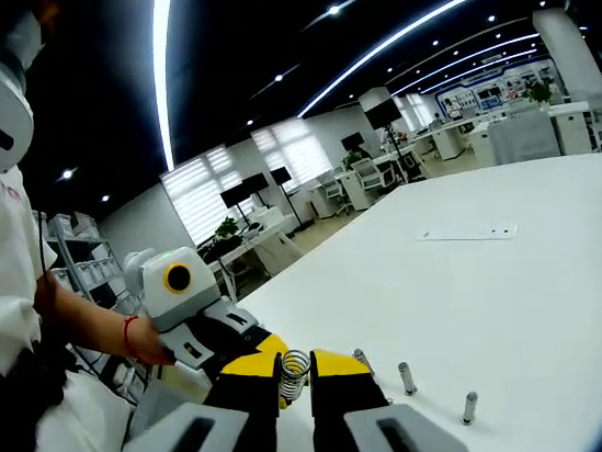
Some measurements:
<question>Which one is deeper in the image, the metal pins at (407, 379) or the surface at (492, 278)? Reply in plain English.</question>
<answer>The surface at (492, 278) is further away.</answer>
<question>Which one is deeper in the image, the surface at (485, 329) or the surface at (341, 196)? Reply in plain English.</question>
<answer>The surface at (341, 196) is further away.</answer>
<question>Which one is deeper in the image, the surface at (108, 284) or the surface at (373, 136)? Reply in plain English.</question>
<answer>The surface at (373, 136) is further away.</answer>
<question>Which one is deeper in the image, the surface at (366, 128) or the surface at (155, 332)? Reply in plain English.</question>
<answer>The surface at (366, 128) is further away.</answer>
